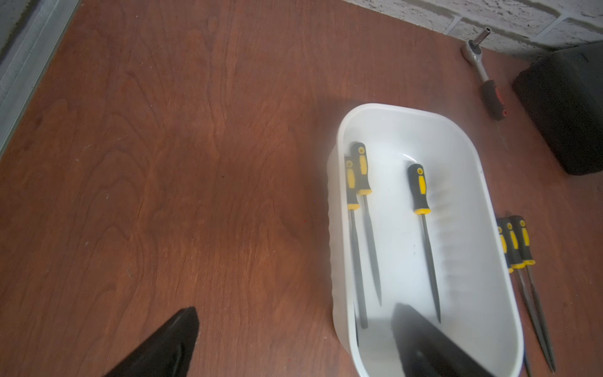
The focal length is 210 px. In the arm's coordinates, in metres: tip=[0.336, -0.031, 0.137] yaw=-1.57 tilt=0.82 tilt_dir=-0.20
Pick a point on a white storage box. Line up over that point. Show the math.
White storage box: pixel (405, 135)
Spot straight below the gripper: (272, 286)
Offset right in the image ≈ 0.165 m
Offset up in the image ≈ 0.171 m
Image right, in the arm's axes = (cos(yaw), sin(yaw)) = (cos(-1.57), sin(-1.57)) = (0.001, -1.000)
Image up, in the arm's axes = (-sin(yaw), cos(yaw)) = (1.000, 0.001)
Move = offset right × image right + offset up × image up = 0.165 × (0.001, -1.000) + 0.171 × (1.000, 0.001) = (0.171, -0.165) m
Goal = tip + move = (0.336, -0.031) + (0.171, -0.165) = (0.507, -0.196) m
Length of the move = √(0.171² + (-0.165)²) = 0.238 m
Lined up before the move (within 0.02 m)? 0.238 ≥ 0.02, so no
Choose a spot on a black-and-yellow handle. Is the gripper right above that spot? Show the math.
Black-and-yellow handle: pixel (359, 150)
Spot straight below the gripper: (272, 286)
Offset right in the image ≈ 0.103 m
Offset up in the image ≈ 0.150 m
Image right, in the arm's axes = (cos(yaw), sin(yaw)) = (cos(-1.57), sin(-1.57)) = (0.001, -1.000)
Image up, in the arm's axes = (-sin(yaw), cos(yaw)) = (1.000, 0.001)
Move = offset right × image right + offset up × image up = 0.103 × (0.001, -1.000) + 0.150 × (1.000, 0.001) = (0.150, -0.103) m
Goal = tip + move = (0.336, -0.031) + (0.150, -0.103) = (0.486, -0.134) m
Length of the move = √(0.150² + (-0.103)²) = 0.182 m
Lined up (within 0.02 m)? 0.182 ≥ 0.02, so no
